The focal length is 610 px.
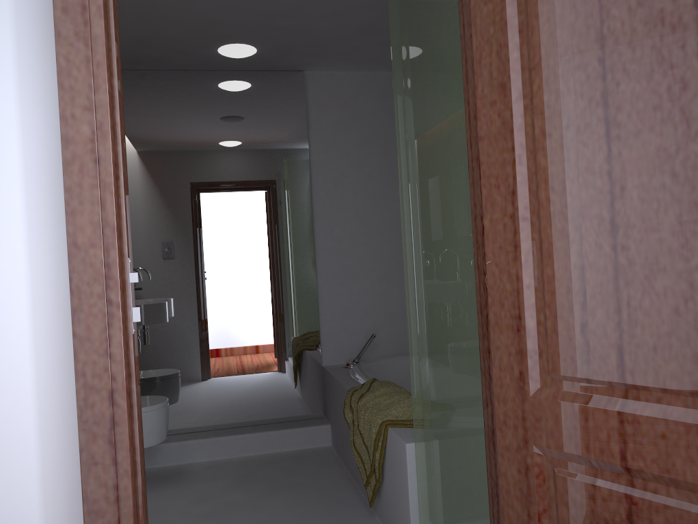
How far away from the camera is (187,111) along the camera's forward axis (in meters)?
3.67

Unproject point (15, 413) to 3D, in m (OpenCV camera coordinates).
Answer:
(-0.58, 0.26, 1.05)

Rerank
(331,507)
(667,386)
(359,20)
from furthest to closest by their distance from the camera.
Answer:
1. (359,20)
2. (331,507)
3. (667,386)

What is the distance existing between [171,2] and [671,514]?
2738mm

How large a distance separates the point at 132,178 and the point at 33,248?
2.68 metres

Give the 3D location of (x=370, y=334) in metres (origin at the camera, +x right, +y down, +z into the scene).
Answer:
(0.14, 0.47, 3.91)

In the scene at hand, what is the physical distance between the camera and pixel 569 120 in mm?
1027

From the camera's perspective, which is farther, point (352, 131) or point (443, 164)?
point (352, 131)

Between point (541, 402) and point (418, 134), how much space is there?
3.66 ft

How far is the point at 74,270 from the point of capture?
1029mm

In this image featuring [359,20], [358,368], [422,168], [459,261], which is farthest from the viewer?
[358,368]

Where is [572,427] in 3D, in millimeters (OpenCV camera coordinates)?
(385, 286, 1045)

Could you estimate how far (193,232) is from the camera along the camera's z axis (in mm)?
3668

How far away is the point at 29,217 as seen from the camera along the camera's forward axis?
1063 mm

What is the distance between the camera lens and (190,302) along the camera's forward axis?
366 cm

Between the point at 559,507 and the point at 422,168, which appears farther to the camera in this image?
the point at 422,168

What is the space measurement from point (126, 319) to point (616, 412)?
2.78ft

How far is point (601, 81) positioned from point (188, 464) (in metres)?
3.16

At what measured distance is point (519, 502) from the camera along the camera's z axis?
114cm

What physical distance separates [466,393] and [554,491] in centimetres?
62

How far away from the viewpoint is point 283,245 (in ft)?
12.4

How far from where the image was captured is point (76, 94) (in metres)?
1.03
